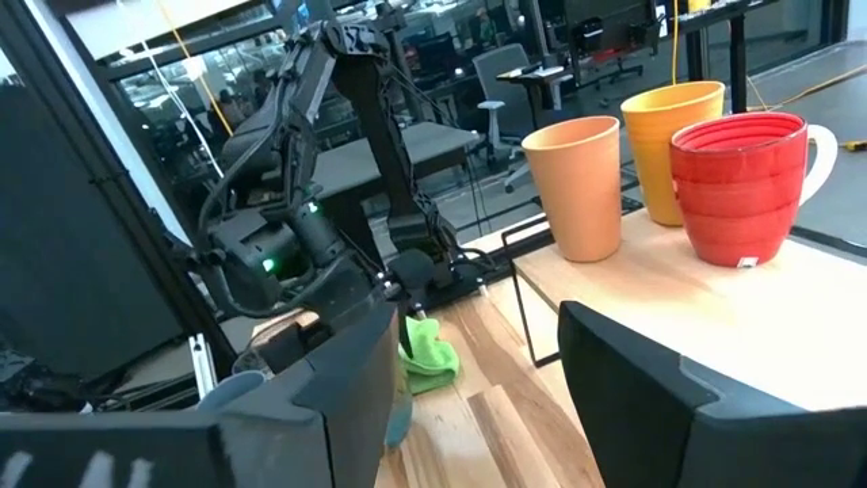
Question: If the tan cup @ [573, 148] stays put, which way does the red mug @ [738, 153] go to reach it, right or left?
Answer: left

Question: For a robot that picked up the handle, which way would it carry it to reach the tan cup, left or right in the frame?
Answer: left

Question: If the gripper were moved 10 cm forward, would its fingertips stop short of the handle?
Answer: Yes

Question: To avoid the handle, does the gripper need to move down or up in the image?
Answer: down

